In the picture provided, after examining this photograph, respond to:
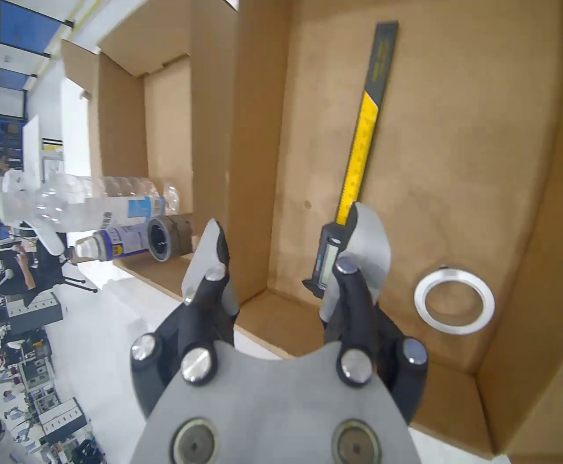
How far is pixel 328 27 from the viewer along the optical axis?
171 millimetres

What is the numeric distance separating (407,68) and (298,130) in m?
0.10

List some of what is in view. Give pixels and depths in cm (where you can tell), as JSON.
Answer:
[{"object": "digital caliper", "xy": [362, 128], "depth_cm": 16.4}, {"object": "bright metal ring", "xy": [453, 301]}]

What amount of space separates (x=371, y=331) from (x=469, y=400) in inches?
5.88

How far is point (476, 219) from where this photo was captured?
140 mm

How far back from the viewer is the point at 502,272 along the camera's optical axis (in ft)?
0.44

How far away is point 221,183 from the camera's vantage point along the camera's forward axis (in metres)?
0.23

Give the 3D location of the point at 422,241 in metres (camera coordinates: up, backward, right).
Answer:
(-0.014, -0.160, 0.110)

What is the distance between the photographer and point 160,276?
0.27m

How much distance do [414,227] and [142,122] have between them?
406 millimetres

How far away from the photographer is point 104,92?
288 mm

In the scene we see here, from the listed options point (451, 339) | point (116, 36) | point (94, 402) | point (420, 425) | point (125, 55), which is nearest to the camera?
point (420, 425)

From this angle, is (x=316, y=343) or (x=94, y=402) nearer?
(x=316, y=343)

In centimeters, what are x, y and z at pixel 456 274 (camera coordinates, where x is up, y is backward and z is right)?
(-3.5, -13.9, 12.1)

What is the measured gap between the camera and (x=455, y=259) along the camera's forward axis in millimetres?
150

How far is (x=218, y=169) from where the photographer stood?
8.76 inches

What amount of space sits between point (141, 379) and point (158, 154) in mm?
341

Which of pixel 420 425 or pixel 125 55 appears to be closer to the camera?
pixel 420 425
